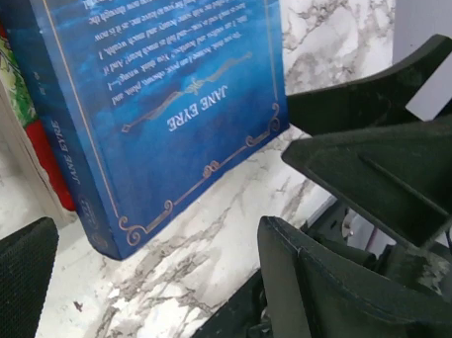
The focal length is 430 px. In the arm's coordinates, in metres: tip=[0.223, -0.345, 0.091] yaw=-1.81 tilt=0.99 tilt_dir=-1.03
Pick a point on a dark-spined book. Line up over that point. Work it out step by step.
Dark-spined book: pixel (139, 13)
Going straight down, the gripper lands at: (57, 192)
Gap right in the picture ≈ 0.029 m
Gap up in the picture ≈ 0.075 m
Picture right, in the arm's axes = (cos(yaw), sin(yaw)) = (cos(-1.81), sin(-1.81)) = (-0.237, -0.972)
Picture up, in the arm's axes = (-sin(yaw), cos(yaw)) = (0.972, -0.237)
Move = gap right × picture right + gap up × picture up = 0.029 × (-0.237, -0.972) + 0.075 × (0.972, -0.237) = (0.066, -0.046) m
Goal = tip + move = (0.223, -0.345) + (0.066, -0.046) = (0.289, -0.391) m
Length of the move = √(0.066² + (-0.046)²) = 0.080 m
Lined up before moving (within 0.02 m)? 0.080 ≥ 0.02, so no
